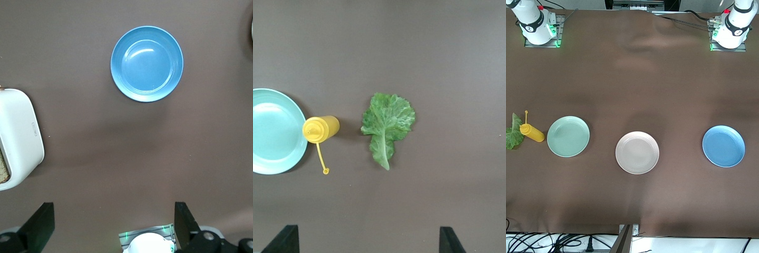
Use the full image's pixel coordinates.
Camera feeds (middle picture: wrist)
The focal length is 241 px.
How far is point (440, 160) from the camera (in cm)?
58.3
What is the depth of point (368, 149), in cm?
58.0
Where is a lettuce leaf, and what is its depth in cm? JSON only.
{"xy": [387, 125], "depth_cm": 54.6}
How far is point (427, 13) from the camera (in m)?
0.528
